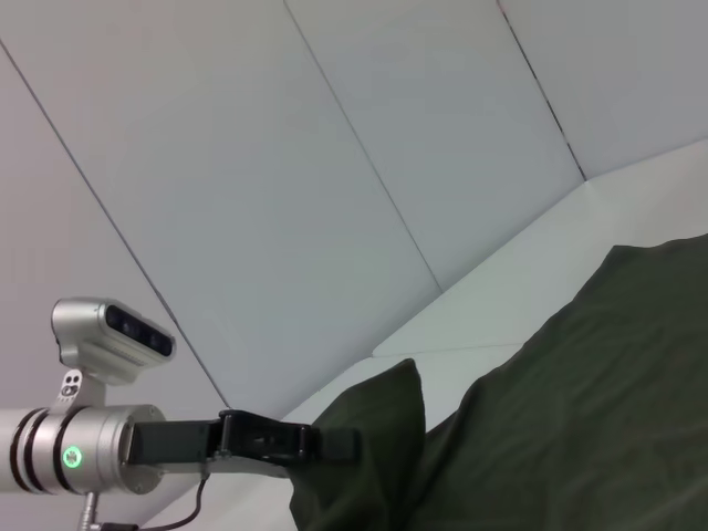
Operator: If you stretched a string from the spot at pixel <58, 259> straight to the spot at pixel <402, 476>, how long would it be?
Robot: 0.553 meters
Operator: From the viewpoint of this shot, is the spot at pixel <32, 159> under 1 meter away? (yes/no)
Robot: Yes
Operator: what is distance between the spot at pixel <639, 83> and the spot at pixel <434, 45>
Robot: 0.332 meters
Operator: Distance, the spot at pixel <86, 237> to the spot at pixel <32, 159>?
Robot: 0.113 meters
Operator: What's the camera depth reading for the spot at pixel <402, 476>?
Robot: 0.475 meters
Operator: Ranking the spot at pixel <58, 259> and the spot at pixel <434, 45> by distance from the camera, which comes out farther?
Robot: The spot at pixel <434, 45>
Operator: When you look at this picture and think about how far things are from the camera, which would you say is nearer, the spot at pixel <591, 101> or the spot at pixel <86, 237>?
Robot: The spot at pixel <86, 237>
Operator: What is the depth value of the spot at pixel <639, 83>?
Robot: 1.057 meters
